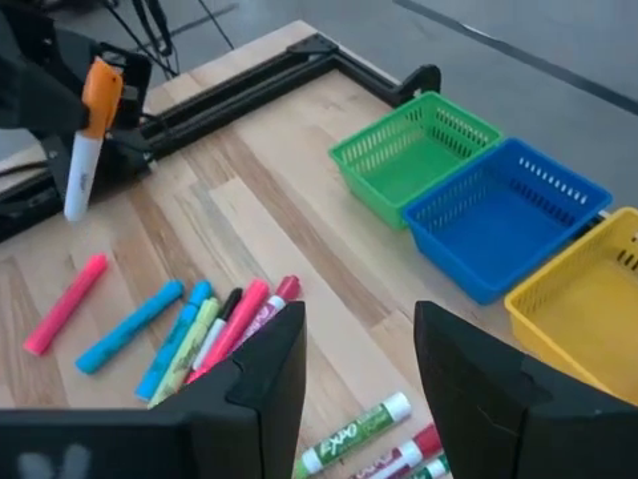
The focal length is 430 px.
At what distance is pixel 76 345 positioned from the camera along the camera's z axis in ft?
1.420

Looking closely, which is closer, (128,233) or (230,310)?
(230,310)

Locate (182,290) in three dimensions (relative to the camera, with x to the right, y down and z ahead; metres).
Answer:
(-0.141, 0.053, 0.446)

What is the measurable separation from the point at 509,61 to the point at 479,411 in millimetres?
2325

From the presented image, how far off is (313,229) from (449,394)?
0.399m

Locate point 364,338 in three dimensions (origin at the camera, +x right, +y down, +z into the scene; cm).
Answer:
(4.2, 9.0, 39.2)

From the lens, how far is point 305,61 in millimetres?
671

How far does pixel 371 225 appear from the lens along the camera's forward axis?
46.9 centimetres

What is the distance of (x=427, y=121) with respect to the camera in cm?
51.8

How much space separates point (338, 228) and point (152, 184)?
0.262 meters

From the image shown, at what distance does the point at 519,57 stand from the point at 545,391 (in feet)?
7.734

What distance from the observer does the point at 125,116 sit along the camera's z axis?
0.319 m

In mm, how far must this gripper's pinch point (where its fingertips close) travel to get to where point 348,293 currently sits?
317

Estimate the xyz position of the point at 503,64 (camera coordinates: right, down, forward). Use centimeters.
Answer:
(87.1, -82.7, 203.3)

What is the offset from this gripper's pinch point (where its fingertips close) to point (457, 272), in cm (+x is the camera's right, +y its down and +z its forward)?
(11.1, 1.0, 26.9)

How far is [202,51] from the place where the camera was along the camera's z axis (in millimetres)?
2506

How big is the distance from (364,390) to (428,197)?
0.185m

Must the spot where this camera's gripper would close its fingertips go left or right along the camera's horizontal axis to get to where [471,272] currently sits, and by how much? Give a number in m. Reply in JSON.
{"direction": "right", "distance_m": 0.114}

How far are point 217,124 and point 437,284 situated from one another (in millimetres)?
383

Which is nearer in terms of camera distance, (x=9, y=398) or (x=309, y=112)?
(x=9, y=398)

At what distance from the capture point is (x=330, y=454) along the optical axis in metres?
0.325

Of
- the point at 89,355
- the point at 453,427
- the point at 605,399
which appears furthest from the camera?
the point at 89,355

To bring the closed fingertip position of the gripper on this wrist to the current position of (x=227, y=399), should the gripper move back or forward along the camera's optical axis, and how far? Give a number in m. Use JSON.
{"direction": "back", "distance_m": 0.049}

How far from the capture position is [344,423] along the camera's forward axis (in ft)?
1.150

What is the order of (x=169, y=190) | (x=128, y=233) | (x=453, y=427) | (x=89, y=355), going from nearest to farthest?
(x=453, y=427)
(x=89, y=355)
(x=128, y=233)
(x=169, y=190)

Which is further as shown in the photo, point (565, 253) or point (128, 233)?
point (128, 233)

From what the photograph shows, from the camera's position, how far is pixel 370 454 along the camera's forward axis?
0.334m
